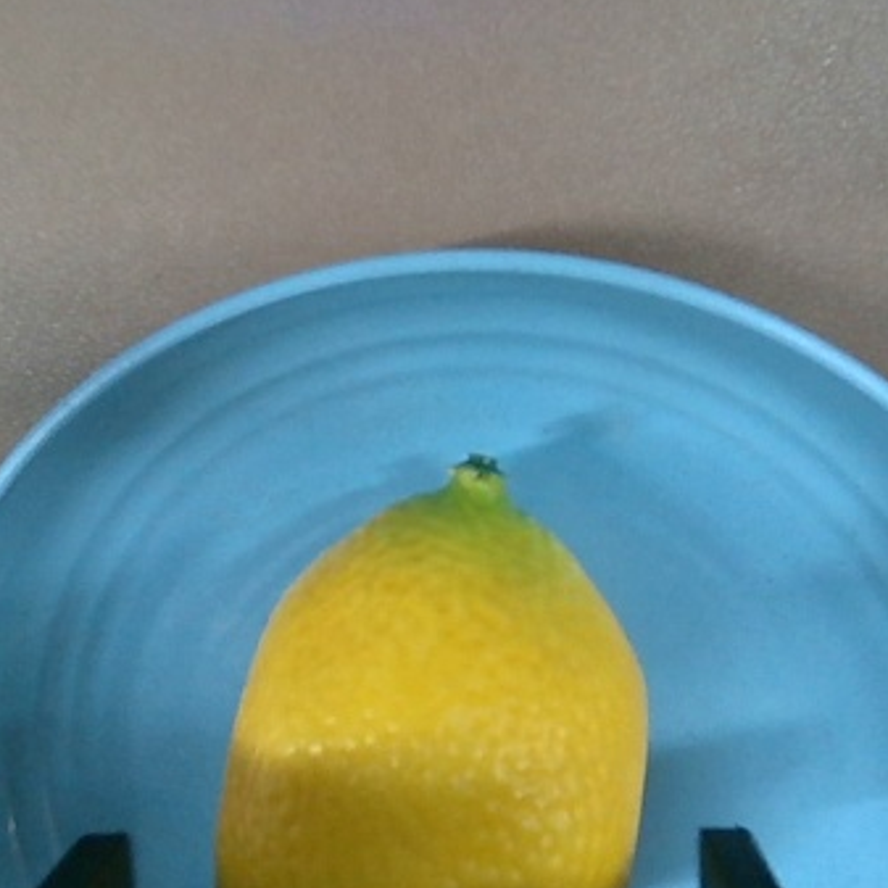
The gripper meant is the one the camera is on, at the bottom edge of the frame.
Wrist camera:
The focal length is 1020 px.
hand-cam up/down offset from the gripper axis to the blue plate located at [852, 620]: 1.4 inches up.
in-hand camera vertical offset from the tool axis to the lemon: 1.1 inches up.
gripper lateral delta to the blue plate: 2.8 inches right.
